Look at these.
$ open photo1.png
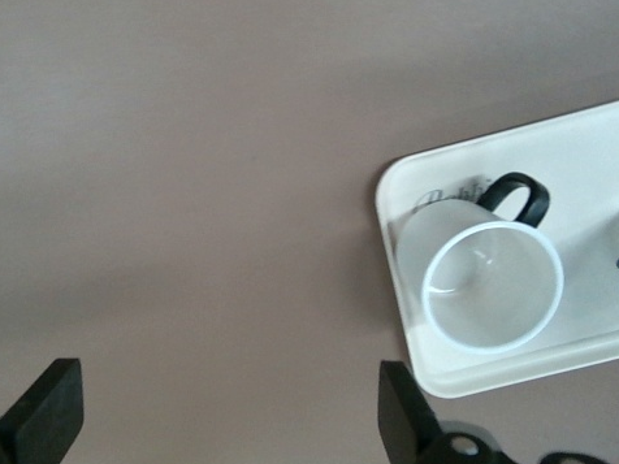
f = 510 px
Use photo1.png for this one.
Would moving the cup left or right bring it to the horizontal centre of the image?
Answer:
left
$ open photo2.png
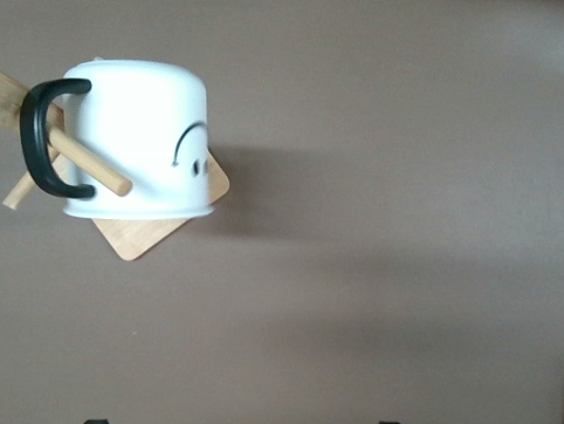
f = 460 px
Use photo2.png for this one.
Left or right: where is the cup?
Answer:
left
